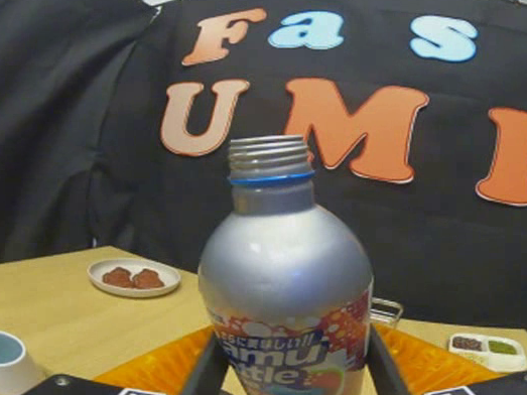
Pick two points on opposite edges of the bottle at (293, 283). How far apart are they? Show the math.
Actual size ≈ 6.4 cm
Endpoints: (199, 283), (373, 283)
Size in pixels = 373 - 199 = 174 px
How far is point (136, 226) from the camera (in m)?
1.065
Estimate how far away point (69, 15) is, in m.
0.718
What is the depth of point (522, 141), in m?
0.638
